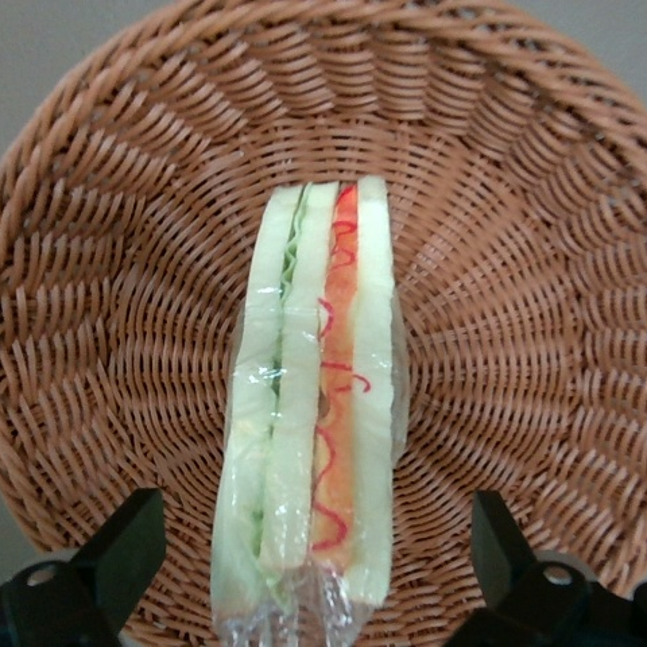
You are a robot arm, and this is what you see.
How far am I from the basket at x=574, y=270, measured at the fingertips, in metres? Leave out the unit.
0.145

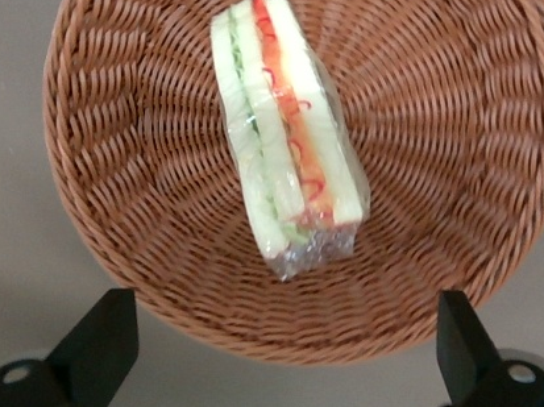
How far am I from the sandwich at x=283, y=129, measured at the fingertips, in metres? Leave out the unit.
0.088

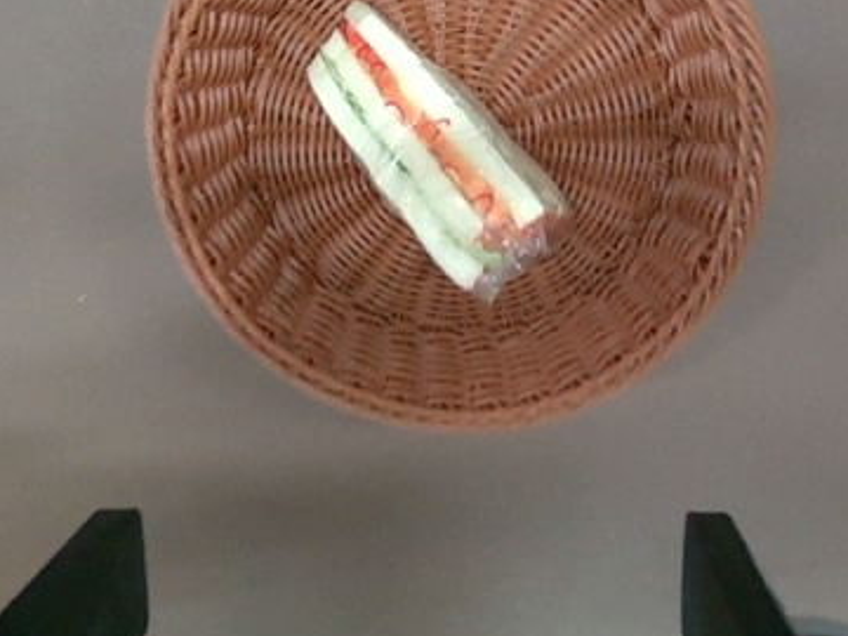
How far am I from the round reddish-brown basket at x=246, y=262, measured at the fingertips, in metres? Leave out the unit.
0.319

